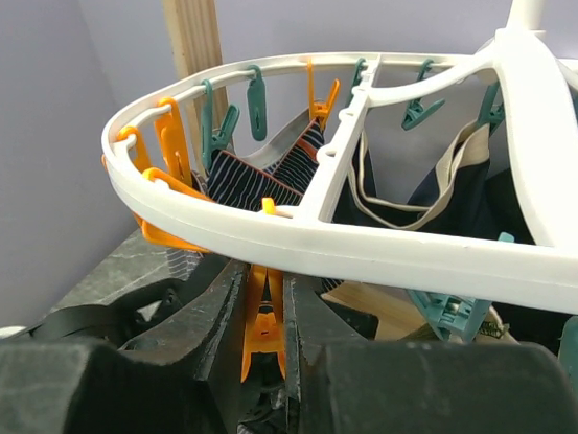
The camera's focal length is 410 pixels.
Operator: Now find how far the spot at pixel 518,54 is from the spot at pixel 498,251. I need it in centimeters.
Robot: About 13.1 centimeters apart.
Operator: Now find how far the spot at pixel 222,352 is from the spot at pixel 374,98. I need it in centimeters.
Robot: About 20.3 centimeters apart.
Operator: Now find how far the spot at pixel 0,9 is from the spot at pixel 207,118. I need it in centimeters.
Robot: About 40.8 centimeters apart.
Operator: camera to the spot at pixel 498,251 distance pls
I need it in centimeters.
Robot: It's about 9.9 centimeters away.
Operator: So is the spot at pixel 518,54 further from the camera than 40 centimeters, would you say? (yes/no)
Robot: No
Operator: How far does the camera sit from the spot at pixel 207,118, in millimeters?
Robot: Looks like 310 millimeters.
